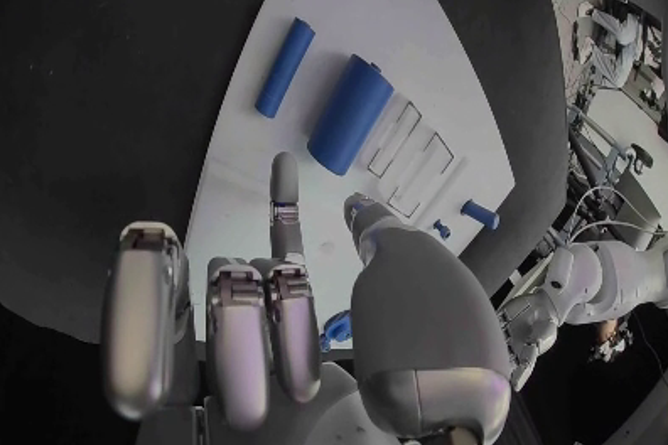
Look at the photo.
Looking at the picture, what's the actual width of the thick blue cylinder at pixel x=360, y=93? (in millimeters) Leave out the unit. 29
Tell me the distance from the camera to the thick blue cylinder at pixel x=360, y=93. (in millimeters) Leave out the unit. 122
